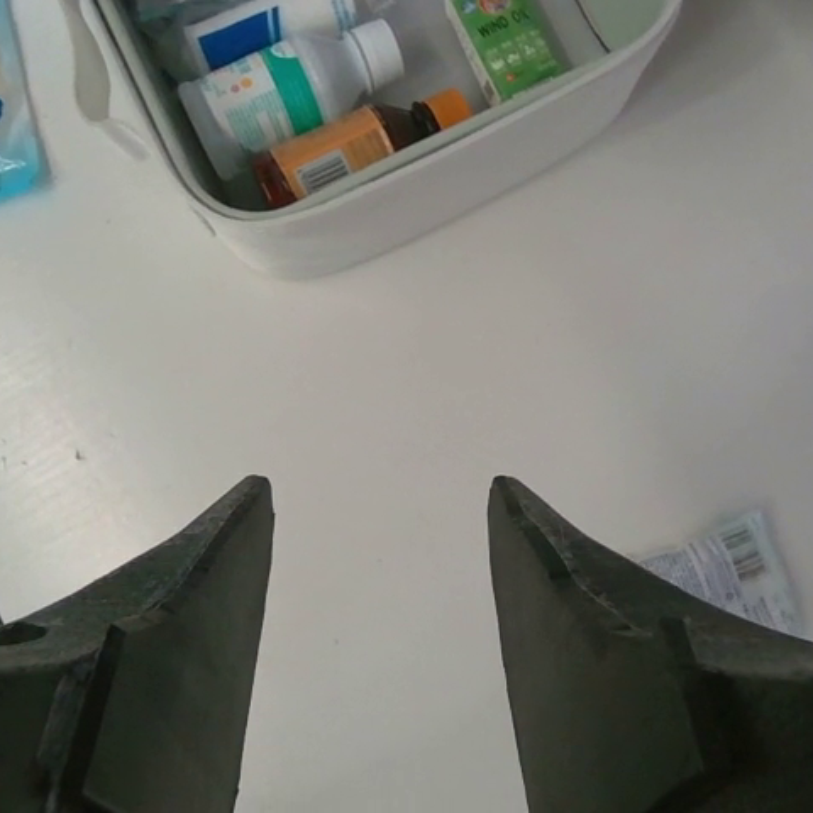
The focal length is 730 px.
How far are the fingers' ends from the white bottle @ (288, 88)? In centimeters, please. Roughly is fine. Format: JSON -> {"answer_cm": 23}
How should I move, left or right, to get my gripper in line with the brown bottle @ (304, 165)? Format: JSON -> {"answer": "left"}
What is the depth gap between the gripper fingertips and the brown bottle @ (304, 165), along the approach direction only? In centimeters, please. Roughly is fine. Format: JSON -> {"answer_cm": 20}
